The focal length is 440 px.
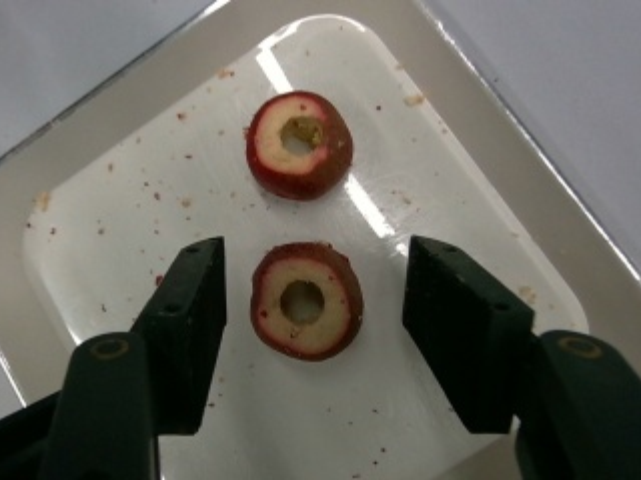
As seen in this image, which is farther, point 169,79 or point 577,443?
point 169,79

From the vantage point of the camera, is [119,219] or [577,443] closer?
[577,443]

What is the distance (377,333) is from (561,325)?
4.9cm

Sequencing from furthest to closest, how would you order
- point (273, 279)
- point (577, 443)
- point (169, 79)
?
point (169, 79) > point (273, 279) > point (577, 443)

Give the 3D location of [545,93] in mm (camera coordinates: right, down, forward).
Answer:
(65, -43, 132)

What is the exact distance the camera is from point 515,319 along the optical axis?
0.070 metres

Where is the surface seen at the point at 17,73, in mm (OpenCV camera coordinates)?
(-105, -58, 141)

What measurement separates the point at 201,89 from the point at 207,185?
0.102 feet

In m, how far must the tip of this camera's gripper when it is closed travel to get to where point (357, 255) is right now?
0.019

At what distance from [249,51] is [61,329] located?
0.346 ft

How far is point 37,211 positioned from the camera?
0.133 metres

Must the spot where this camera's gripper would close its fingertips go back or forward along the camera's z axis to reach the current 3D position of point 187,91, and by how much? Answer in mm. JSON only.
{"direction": "forward", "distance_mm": 21}

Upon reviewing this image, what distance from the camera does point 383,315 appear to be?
12.6cm

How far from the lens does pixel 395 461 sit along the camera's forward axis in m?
0.122

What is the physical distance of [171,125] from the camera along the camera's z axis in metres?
0.133

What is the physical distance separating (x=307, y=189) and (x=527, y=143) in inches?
2.18

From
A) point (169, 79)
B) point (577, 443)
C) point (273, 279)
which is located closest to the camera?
point (577, 443)

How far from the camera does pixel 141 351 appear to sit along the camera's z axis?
6.3cm

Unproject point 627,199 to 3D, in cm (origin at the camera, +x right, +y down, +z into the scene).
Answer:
(8.5, -1.1, 12.9)

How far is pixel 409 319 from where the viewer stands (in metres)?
0.114

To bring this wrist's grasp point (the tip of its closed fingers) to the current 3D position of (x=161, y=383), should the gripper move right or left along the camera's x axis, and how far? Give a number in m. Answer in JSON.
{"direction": "left", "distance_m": 0.024}

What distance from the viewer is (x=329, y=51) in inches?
5.26

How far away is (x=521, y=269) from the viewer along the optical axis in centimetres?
12.5

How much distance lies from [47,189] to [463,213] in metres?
0.129

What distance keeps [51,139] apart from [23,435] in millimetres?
93

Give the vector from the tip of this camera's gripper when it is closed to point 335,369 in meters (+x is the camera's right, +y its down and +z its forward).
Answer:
(0.006, 0.030, 0.012)
